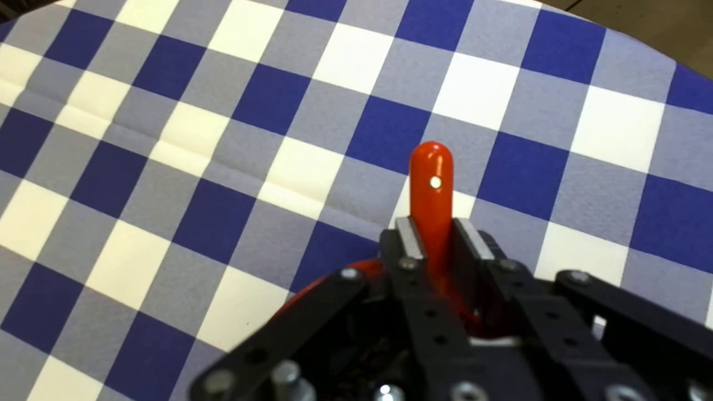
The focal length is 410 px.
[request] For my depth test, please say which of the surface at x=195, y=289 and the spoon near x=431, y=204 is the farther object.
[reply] surface at x=195, y=289
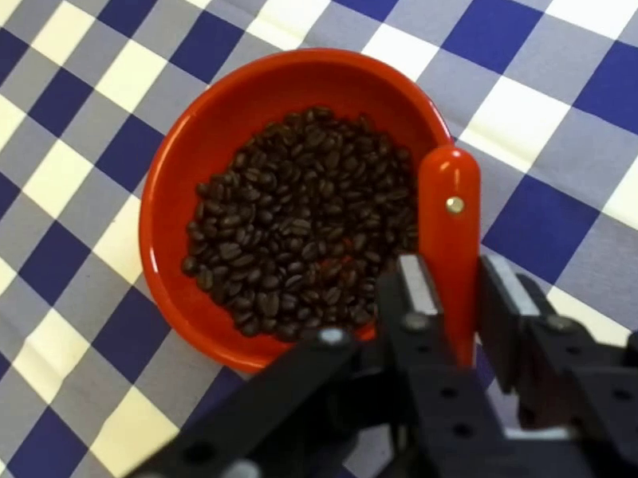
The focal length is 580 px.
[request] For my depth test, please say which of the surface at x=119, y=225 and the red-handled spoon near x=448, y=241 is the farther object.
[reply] surface at x=119, y=225
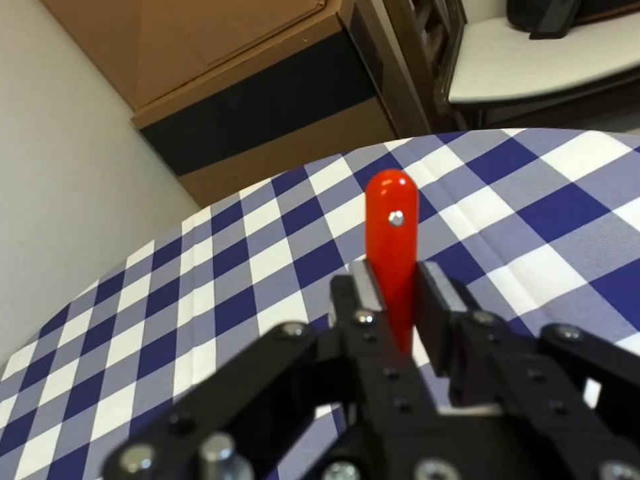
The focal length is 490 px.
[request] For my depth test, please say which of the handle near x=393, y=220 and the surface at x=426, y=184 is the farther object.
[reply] surface at x=426, y=184
